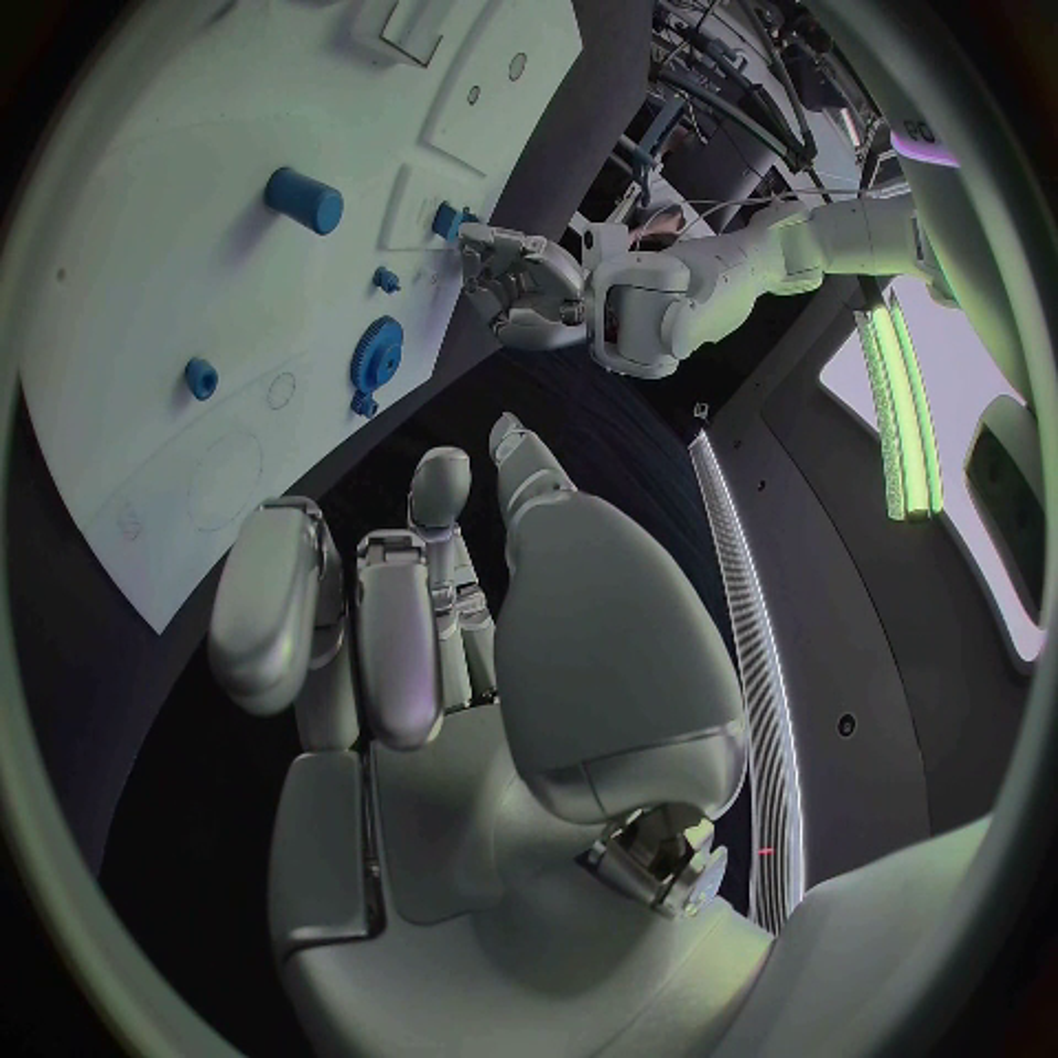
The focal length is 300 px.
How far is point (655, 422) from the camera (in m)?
2.46
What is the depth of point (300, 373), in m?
0.17
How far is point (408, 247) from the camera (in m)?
0.19
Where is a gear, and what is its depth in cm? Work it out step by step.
Position in the image: (378, 355)
Edges: (351, 408), (396, 319)
Size in pixels = sqrt((396 - 351)^2 + (408 - 319)^2) = 100 px
Actual size: about 8.0 cm
Depth = focal length * actual size / size in pixels = 300 * 8.0 / 100 = 24.0 cm
